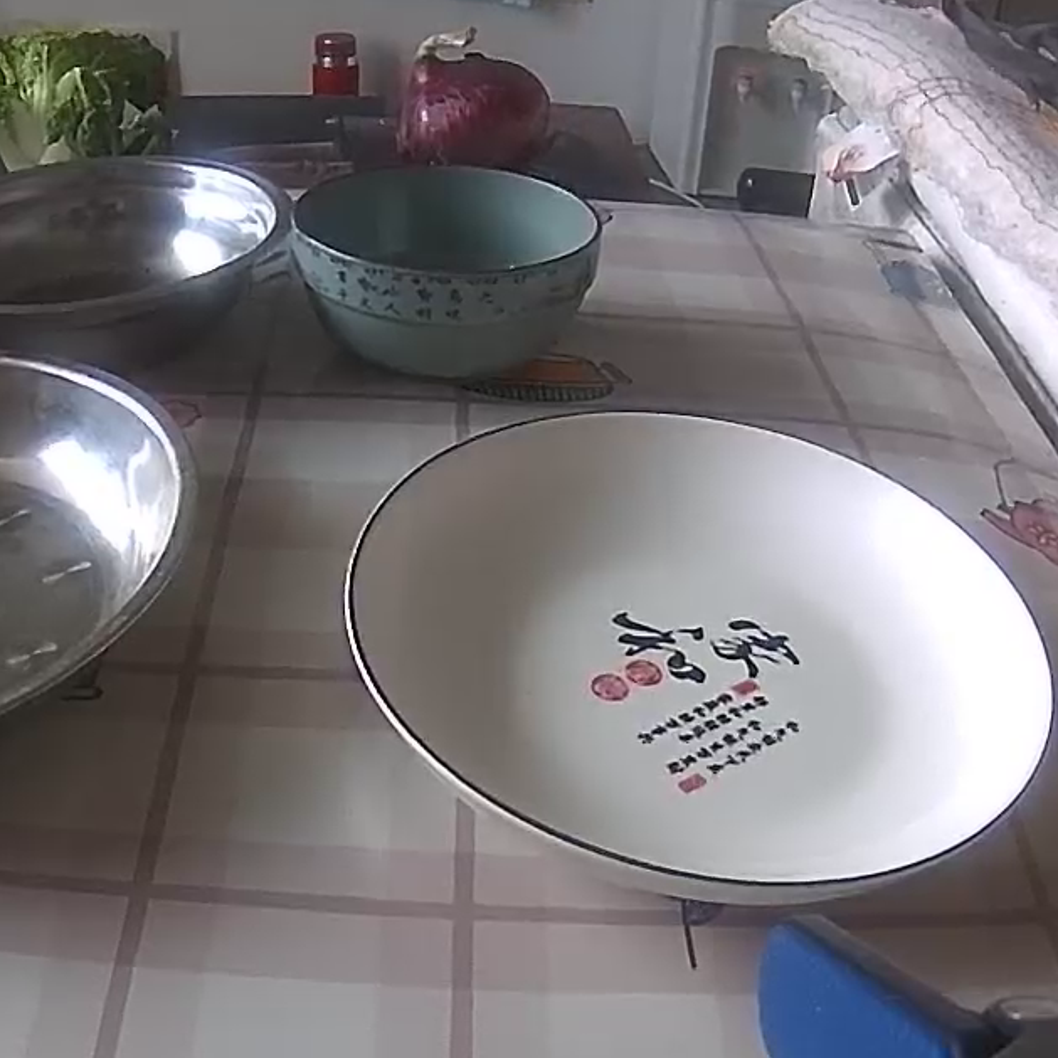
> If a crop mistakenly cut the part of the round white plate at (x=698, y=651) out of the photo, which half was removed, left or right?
right
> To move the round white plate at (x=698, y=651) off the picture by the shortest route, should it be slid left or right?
right
